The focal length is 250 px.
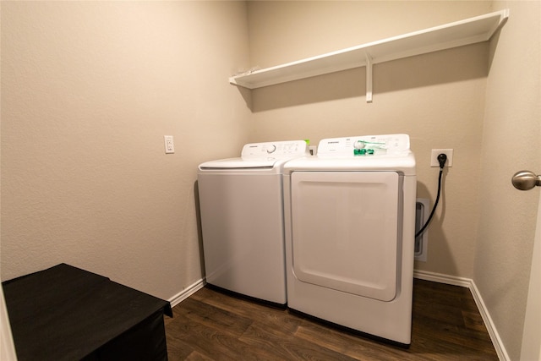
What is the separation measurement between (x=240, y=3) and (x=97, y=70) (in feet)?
5.00

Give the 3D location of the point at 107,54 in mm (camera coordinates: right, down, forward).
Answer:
(-818, -633, 1248)

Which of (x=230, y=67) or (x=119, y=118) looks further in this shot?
(x=230, y=67)

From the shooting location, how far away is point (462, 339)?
1245mm

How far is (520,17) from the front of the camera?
3.49 ft

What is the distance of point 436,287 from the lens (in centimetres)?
171

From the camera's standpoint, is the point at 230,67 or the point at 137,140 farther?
the point at 230,67

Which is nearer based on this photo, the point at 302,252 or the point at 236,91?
the point at 302,252

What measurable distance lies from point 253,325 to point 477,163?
1.70 meters

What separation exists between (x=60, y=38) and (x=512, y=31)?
2030mm

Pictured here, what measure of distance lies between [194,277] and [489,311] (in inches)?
69.9

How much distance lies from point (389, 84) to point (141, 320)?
192 cm

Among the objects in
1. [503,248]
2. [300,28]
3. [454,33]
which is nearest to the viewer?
[503,248]

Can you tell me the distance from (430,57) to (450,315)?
1.58m

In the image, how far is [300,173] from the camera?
1333 millimetres

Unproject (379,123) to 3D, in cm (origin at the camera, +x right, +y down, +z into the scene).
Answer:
(79, -41, 180)

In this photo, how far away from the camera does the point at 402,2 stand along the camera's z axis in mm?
1641

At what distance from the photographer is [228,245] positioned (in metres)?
1.65

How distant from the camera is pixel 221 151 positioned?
6.53ft

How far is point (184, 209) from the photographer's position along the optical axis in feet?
5.58

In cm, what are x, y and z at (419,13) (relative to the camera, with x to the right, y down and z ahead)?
(96, -108, 160)

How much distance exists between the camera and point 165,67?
153 centimetres

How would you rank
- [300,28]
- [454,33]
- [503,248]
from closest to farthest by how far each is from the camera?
[503,248] < [454,33] < [300,28]
